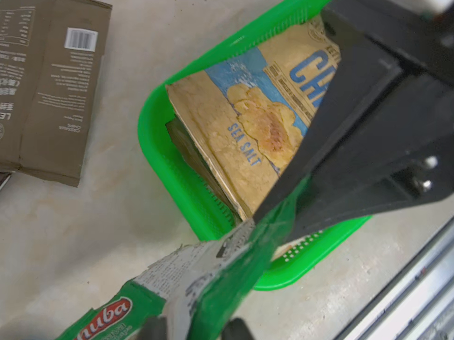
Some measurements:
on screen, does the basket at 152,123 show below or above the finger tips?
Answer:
above
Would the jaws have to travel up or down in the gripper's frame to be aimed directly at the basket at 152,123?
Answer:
down
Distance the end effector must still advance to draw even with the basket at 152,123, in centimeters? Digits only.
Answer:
30
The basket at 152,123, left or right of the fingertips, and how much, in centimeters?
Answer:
left 4
